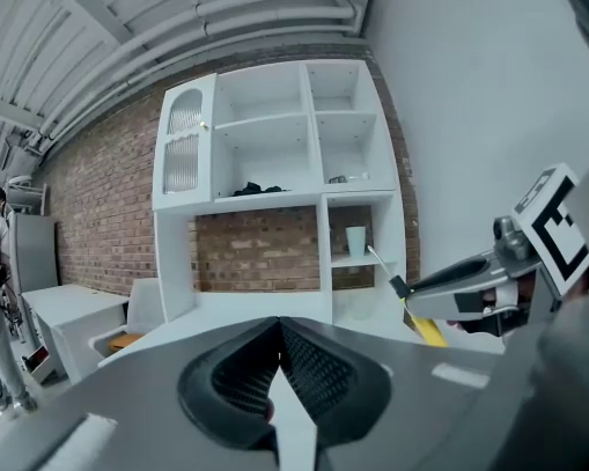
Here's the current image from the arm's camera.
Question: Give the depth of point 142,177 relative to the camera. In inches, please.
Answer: 37.2 in.

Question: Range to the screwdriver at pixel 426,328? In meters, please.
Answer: 0.150 m.

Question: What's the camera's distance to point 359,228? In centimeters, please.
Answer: 67.8 cm.

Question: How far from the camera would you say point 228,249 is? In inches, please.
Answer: 36.7 in.

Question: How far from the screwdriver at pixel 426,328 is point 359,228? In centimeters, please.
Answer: 55.4 cm.

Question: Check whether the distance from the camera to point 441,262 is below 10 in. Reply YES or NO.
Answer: NO.

